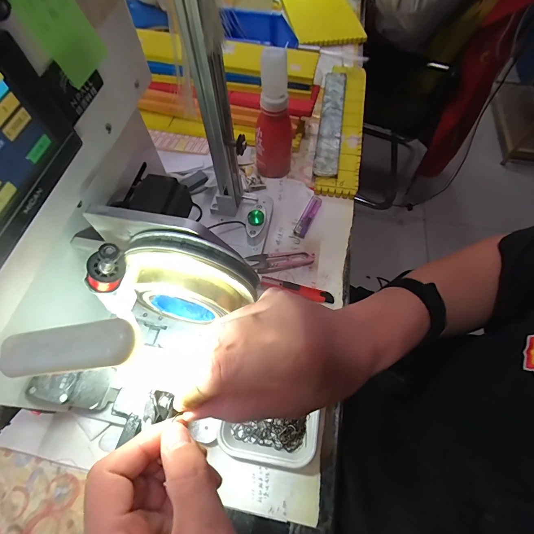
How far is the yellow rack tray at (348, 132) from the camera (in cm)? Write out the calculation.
Endpoints: (348, 67), (335, 196)
Real span ~ 24.1 cm
Span in pixels = sqrt((348 - 335)**2 + (196 - 67)**2) = 130 px
Focal length ~ 310 px
Depth = focal length * real span / span in pixels = 310 * 24.1 / 130 = 57.5 cm
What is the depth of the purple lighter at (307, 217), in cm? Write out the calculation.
Endpoints: (318, 196), (297, 237)
Real span ~ 7.2 cm
Span in pixels = sqrt((318 - 297)**2 + (237 - 196)**2) = 46 px
Depth = focal length * real span / span in pixels = 310 * 7.2 / 46 = 48.5 cm
